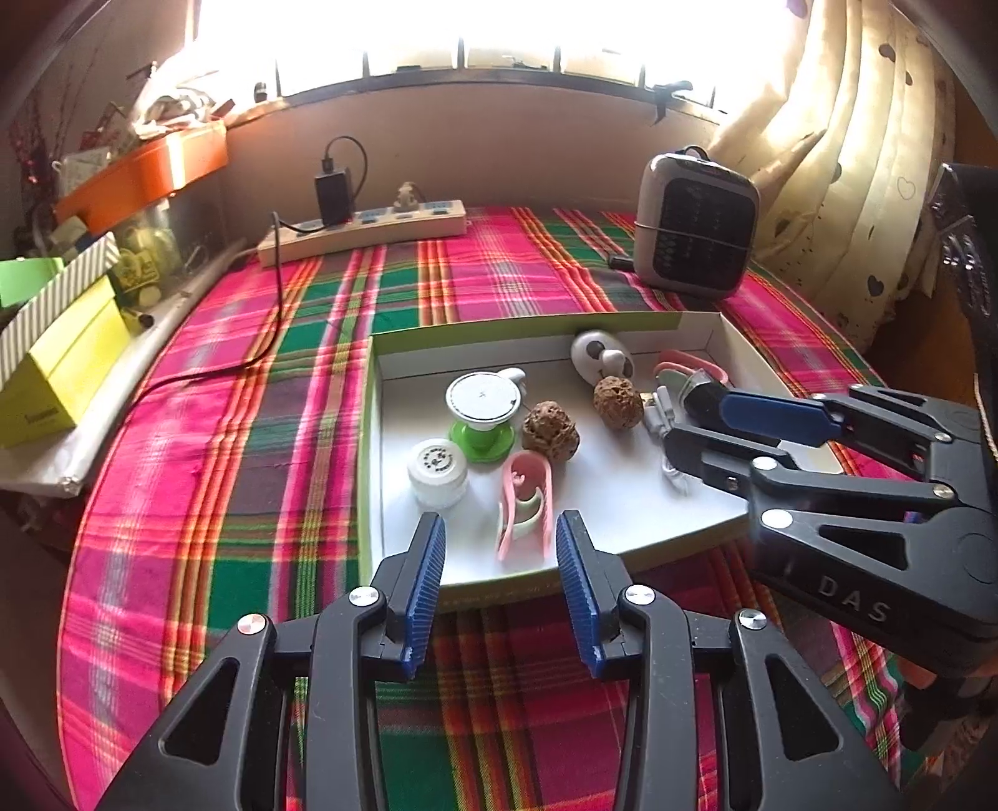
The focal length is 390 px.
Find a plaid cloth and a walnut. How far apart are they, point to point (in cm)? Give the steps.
Plaid cloth: pixel (219, 511), depth: about 16.4 cm
Walnut: pixel (549, 429), depth: about 17.2 cm
Difference across the image: about 17.9 cm
Depth difference = 17.2 - 16.4 = 0.8 cm
Straight-line distance = sqrt(difference across the image^2 + depth difference^2) = sqrt(17.9^2 + 0.8^2) = 17.9 cm
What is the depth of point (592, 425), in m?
0.209
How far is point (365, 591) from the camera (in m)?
0.078
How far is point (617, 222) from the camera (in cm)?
47.6
